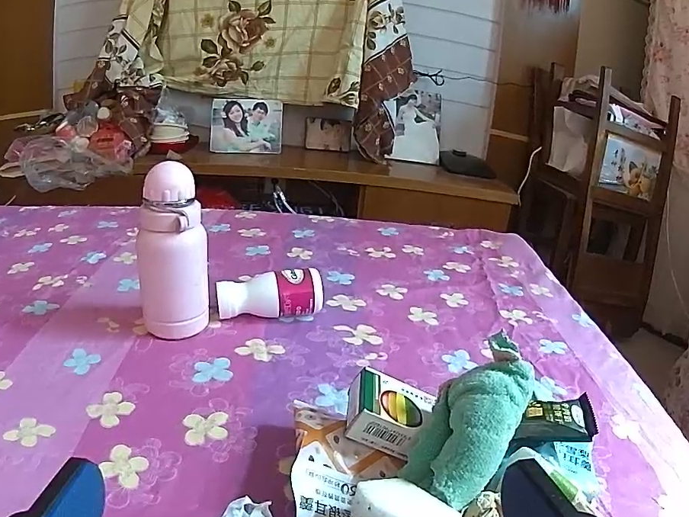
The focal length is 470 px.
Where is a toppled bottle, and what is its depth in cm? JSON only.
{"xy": [273, 292], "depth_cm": 48.0}
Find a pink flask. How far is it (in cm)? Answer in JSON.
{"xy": [172, 254], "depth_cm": 41.1}
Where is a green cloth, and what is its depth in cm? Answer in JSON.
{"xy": [468, 437], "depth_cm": 25.9}
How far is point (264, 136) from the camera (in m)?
1.56
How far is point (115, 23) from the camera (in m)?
1.25
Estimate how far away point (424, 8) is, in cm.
140.4
